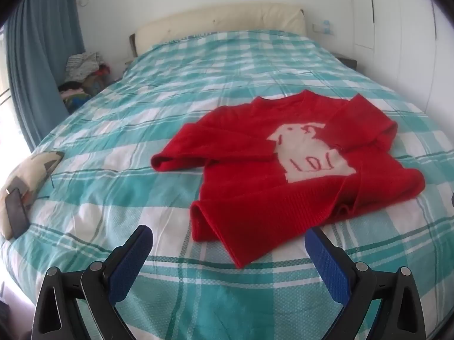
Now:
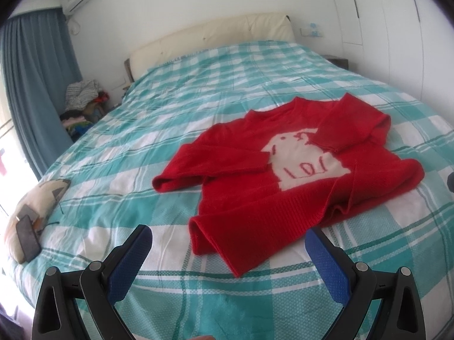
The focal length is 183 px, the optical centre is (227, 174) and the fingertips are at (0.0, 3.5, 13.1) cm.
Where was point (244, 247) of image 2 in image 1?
[248, 238]
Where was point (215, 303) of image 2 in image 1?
[215, 294]
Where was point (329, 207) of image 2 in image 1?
[337, 205]
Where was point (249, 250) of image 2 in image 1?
[253, 241]
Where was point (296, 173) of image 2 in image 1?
[302, 166]
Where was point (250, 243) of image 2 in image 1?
[255, 233]
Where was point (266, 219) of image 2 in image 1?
[273, 211]
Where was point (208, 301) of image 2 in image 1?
[207, 292]
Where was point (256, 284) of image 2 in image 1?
[258, 277]
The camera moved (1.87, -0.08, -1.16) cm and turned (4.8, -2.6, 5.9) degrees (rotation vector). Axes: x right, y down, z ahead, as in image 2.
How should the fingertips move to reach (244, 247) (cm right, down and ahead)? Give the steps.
In image 1: (248, 238)
Lens distortion: small
Corrected for the turn = (248, 238) rotated by (-4.8, 2.6, -5.9) degrees = (265, 253)
Parallax in x = 265 - 244 = 21 px
Pixels from centre = 265 - 227 = 38 px
Depth = (focal length * move right - pixels from centre * move ahead) / parallax = (183 * 1.87 - 38 * (-1.16)) / 21 = (342.21 - (-44.08)) / 21 = 386.29 / 21 = 18.4 cm
Right of the camera: about 1.8 cm
Down from the camera: about 7.8 cm
From the fingertips = (right, down, depth) - fingertips = (1.8, 7.8, 18.4) - (0.0, 3.5, 13.1) = (1.8, 4.3, 5.3) cm
Between the fingers? no
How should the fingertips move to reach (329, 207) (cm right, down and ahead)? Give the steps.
In image 1: (337, 205)
Lens distortion: too large to triangulate
Depth: about 17.5 cm
Right of the camera: about 11.2 cm
Down from the camera: about 3.5 cm
From the fingertips = (right, down, depth) - fingertips = (11.2, 3.5, 17.5) - (0.0, 3.5, 13.1) = (11.2, 0.0, 4.4) cm
Between the fingers? no
